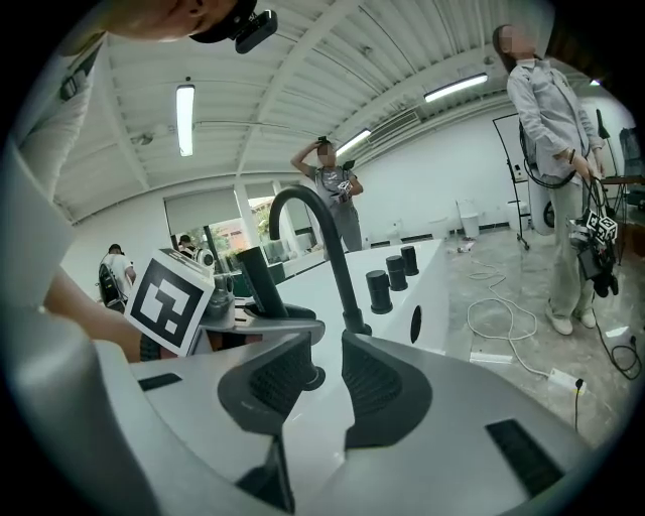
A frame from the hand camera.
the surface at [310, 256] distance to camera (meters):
4.1
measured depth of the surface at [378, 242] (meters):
4.6
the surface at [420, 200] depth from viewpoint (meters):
3.3
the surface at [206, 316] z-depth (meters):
0.1
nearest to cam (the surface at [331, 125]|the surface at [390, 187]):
surface at [331, 125]
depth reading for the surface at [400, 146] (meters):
3.1
